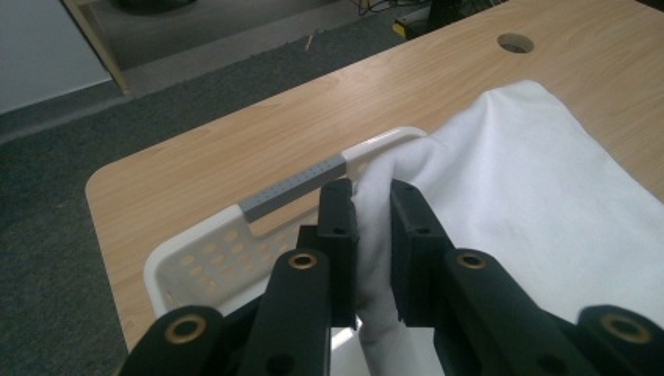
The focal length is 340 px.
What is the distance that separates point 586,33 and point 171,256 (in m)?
0.596

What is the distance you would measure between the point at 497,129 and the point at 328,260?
120 millimetres

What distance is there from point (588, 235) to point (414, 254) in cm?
8.8

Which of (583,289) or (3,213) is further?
(3,213)

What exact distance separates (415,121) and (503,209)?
0.265 m

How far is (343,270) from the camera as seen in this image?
0.259 feet

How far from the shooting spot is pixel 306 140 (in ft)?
1.197

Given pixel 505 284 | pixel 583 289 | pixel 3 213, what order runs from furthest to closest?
1. pixel 3 213
2. pixel 583 289
3. pixel 505 284

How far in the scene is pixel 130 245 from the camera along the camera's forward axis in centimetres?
29.4

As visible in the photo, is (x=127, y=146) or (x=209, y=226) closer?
(x=209, y=226)

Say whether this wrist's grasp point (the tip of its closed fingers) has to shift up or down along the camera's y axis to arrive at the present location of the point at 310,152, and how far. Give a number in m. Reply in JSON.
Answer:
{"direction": "up", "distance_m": 0.044}

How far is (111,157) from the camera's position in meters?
1.120

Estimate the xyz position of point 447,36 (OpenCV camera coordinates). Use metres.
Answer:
(0.161, -0.213, 0.477)

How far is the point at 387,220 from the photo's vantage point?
0.323ft

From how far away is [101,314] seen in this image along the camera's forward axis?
835 mm

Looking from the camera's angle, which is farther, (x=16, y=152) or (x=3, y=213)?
(x=16, y=152)

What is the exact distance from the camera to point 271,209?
227mm

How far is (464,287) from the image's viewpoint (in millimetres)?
62

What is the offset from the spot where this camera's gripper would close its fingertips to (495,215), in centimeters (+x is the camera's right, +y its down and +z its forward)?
(5.2, 0.3, 1.4)

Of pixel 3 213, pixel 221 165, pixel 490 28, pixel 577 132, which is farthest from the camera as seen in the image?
pixel 3 213

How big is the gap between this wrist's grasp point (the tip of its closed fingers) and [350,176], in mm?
140

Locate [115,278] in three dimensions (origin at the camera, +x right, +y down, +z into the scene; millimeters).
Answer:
(-178, 74, 277)

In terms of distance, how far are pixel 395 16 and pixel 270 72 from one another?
2.286 feet

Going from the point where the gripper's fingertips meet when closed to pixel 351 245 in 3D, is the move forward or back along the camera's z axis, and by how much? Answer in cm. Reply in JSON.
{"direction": "back", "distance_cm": 3.5}

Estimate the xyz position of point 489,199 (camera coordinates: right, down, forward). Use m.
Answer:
(0.061, 0.005, 0.132)

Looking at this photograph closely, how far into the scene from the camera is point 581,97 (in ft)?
1.320

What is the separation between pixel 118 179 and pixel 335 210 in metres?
0.325
